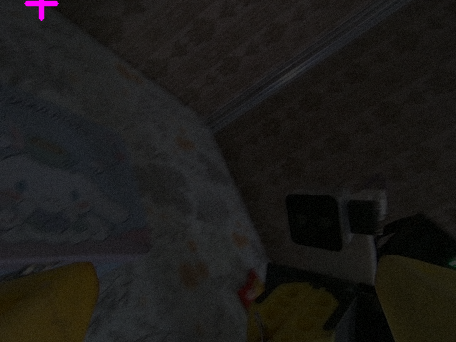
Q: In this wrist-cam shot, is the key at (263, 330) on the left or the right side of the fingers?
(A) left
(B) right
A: (B)
